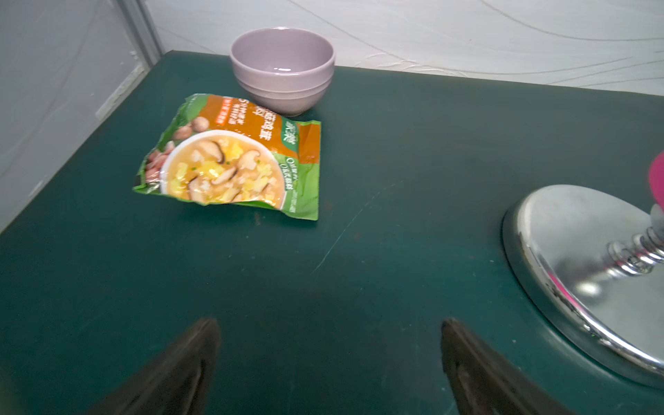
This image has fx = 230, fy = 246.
Which way, and how far, should the hand shift sideways to be centered on the orange-green soup packet @ x=233, y=158 in mm? Roughly is fine. Just the number. Count right as positive. -81
Forward distance along the approach axis, fingertips to the orange-green soup packet @ x=233, y=158 in mm? Roughly is fine. Just the number. 131
Report the orange-green soup packet @ x=233, y=158's offset above or below the gripper's aim line in the gripper frame. Measure in mm. Roughly is fine. Just the number. Positive means up. 29
